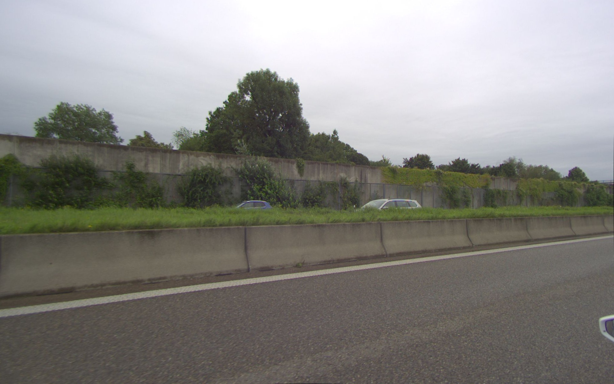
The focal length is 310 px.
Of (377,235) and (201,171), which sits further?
(201,171)

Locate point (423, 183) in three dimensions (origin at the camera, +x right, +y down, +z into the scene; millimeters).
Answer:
(16963, -1573, 46652)

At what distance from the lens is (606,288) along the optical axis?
5.23 m

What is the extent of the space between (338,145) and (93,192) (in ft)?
114

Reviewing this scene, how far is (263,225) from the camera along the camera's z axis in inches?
250

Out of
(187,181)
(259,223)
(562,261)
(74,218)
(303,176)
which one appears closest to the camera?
(74,218)

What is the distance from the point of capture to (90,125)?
6327 centimetres

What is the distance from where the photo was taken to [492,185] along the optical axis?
57.0 metres

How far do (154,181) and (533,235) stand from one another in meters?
28.0

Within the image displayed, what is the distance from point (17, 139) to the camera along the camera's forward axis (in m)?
23.8

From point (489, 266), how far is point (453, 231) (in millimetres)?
2755

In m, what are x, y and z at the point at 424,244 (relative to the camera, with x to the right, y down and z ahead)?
(3.12, 1.29, 8.51)

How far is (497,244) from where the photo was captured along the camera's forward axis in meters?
9.76

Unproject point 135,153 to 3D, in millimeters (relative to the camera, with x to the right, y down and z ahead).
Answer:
(-15531, -3501, 28113)

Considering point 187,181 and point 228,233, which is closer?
point 228,233

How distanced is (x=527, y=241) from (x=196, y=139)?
50.0 meters

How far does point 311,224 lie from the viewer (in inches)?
272

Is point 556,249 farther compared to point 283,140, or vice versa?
point 283,140

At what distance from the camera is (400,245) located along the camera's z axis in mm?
8080

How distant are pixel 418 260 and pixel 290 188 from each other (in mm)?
29598

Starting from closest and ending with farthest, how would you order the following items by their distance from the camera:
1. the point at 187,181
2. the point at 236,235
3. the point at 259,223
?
the point at 236,235 < the point at 259,223 < the point at 187,181

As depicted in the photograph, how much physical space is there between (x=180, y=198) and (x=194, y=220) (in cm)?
2575

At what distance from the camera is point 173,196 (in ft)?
95.9
